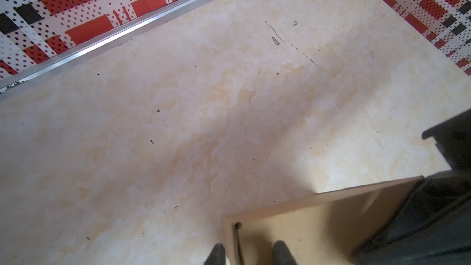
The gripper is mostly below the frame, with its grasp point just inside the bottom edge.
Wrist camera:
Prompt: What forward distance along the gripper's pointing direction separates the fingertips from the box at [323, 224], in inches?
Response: 0.5 in

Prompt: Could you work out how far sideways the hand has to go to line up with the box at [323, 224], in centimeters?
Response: 4.5 cm right

